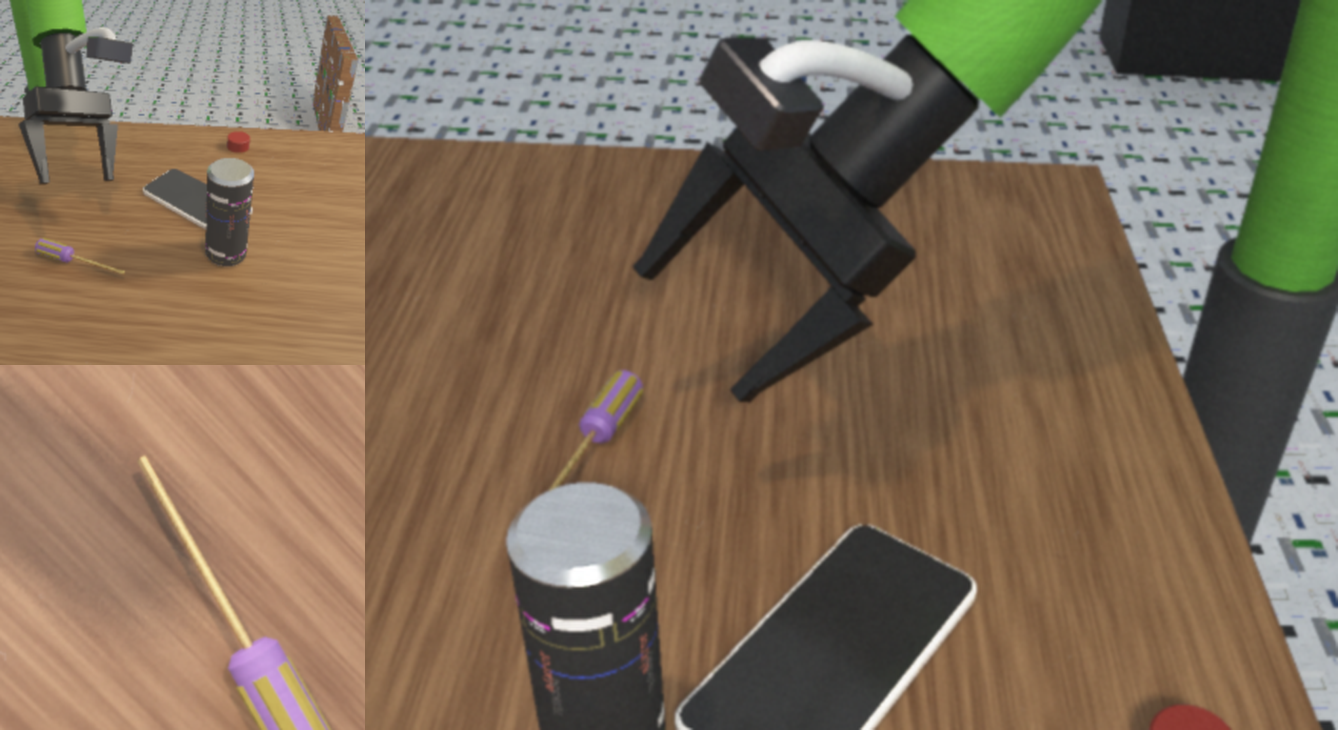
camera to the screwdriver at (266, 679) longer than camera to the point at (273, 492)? no
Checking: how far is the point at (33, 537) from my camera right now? 23.6 cm
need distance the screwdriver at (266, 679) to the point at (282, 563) 5.4 cm
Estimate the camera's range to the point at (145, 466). 24.3 cm
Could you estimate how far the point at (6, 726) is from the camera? 21.8 cm
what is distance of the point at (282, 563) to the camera 26.4 cm
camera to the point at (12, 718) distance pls 21.9 cm
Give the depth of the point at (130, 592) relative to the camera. 24.2 cm
